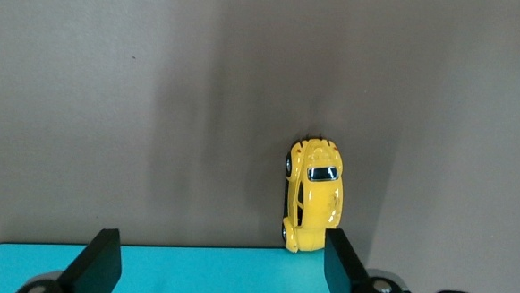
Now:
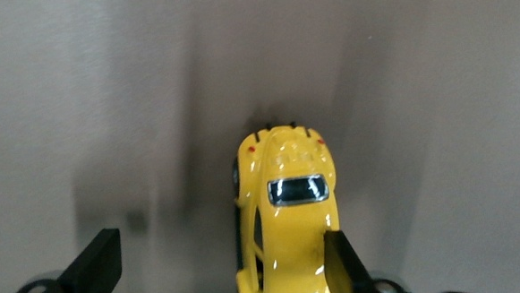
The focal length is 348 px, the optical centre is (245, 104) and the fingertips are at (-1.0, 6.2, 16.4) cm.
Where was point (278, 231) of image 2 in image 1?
[311, 194]
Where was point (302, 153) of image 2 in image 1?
[325, 154]
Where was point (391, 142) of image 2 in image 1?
[373, 150]
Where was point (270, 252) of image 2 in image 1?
[307, 204]
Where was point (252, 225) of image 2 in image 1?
[297, 190]
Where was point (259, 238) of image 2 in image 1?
[300, 197]
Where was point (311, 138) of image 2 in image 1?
[330, 146]
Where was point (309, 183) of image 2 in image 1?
[328, 170]
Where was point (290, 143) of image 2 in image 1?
[319, 149]
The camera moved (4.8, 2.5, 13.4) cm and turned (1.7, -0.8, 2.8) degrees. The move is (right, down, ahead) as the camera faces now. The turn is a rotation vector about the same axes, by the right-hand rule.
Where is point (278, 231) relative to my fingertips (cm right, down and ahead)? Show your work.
Same point in image 1: (311, 194)
Lens distortion: small
With the camera's turn undone = (311, 194) rotated by (-1.7, 0.8, -2.8) degrees = (321, 202)
Parallax in x = 321 − 278 = 43 px
Pixels from centre = 321 − 245 = 76 px
Depth = (focal length × move right − pixels from centre × move ahead) ÷ parallax = (348 × 4.8 − 76 × 13.4) ÷ 43 = (1670.4 − 1018.4) ÷ 43 = 652 ÷ 43 = 15.2 cm
Right of the camera = (x − centre x) × depth ÷ focal length = (278 − 245) × 15.2 ÷ 348 = 1.4 cm
Down from the camera = (y − centre y) × depth ÷ focal length = (231 − 104) × 15.2 ÷ 348 = 5.5 cm
Offset = (right, down, depth) − fingertips = (1.4, 5.5, 15.2) − (-1.0, 6.2, 16.4) = (2.4, -0.7, -1.2) cm
Would closing now pinch that exact spot? maybe
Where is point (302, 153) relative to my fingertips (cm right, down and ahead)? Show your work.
Same point in image 1: (325, 154)
Lens distortion: small
With the camera's turn undone = (325, 154) rotated by (-1.7, 0.8, -2.8) degrees = (333, 161)
Parallax in x = 333 − 302 = 31 px
Pixels from centre = 333 − 245 = 88 px
Depth = (focal length × move right − pixels from centre × move ahead) ÷ parallax = (348 × 4.8 − 88 × 13.4) ÷ 31 = (1670.4 − 1179.2) ÷ 31 = 491.2 ÷ 31 = 15.8 cm
Right of the camera = (x − centre x) × depth ÷ focal length = (302 − 245) × 15.8 ÷ 348 = 2.6 cm
Down from the camera = (y − centre y) × depth ÷ focal length = (153 − 104) × 15.8 ÷ 348 = 2.2 cm
Offset = (right, down, depth) − fingertips = (2.6, 2.2, 15.8) − (-1.0, 6.2, 16.4) = (3.6, -4.0, -0.6) cm
Would closing now pinch that exact spot? no
